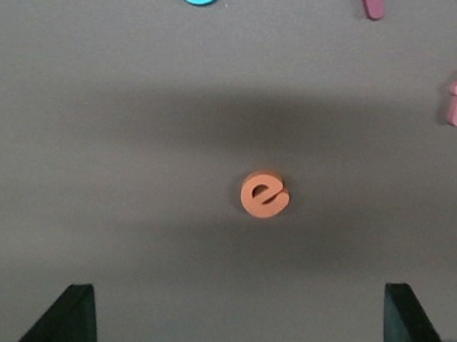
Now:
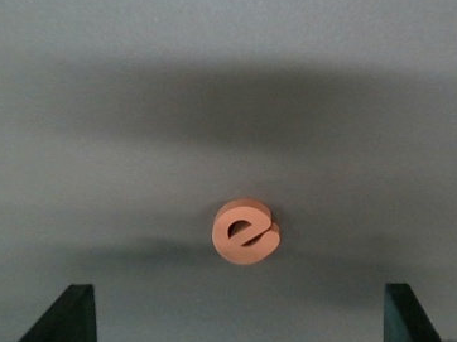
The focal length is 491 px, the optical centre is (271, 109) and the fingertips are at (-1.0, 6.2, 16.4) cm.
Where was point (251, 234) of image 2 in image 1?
[269, 194]
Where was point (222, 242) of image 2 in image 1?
[248, 201]
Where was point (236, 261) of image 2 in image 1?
[258, 215]
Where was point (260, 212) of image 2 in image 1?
[275, 179]
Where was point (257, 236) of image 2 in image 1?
[273, 196]
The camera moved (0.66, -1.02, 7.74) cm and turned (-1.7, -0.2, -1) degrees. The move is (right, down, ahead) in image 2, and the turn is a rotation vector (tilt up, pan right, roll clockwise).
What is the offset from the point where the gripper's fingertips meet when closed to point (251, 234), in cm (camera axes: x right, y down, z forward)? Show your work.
In image 1: (269, 194)
Lens distortion: small
Without the rotation = (269, 194) rotated by (1.7, 0.2, 1) degrees = (269, 179)
Parallax in y = 179 - 234 = -55 px
Pixels from centre = 179 - 109 = 70 px
Depth = (focal length * move down - pixels from centre * move ahead) / parallax = (491 * (-1.02) - 70 * 7.74) / (-55) = (-500.82 - 541.8) / (-55) = -1042.62 / (-55) = 19.0 cm
Right of the camera = (x - centre x) * depth / focal length = (251 - 271) * 19.0 / 491 = -0.8 cm
Down from the camera = (y - centre y) * depth / focal length = (234 - 109) * 19.0 / 491 = 4.8 cm
Offset = (right, down, depth) - fingertips = (-0.8, 4.8, 19.0) - (-1.0, 6.2, 16.4) = (0.2, -1.4, 2.6) cm
Between the fingers? no
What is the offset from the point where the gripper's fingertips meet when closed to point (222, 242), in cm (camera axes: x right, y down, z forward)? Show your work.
In image 1: (248, 201)
Lens distortion: small
Without the rotation = (248, 201) rotated by (1.7, 0.2, 1) degrees = (248, 186)
Parallax in y = 186 - 242 = -56 px
Pixels from centre = 186 - 109 = 77 px
Depth = (focal length * move down - pixels from centre * move ahead) / parallax = (491 * (-1.02) - 77 * 7.74) / (-56) = (-500.82 - 595.98) / (-56) = -1096.8 / (-56) = 19.6 cm
Right of the camera = (x - centre x) * depth / focal length = (222 - 271) * 19.6 / 491 = -2.0 cm
Down from the camera = (y - centre y) * depth / focal length = (242 - 109) * 19.6 / 491 = 5.3 cm
Offset = (right, down, depth) - fingertips = (-2.0, 5.3, 19.6) - (-1.0, 6.2, 16.4) = (-1.0, -0.9, 3.2) cm
Between the fingers? no
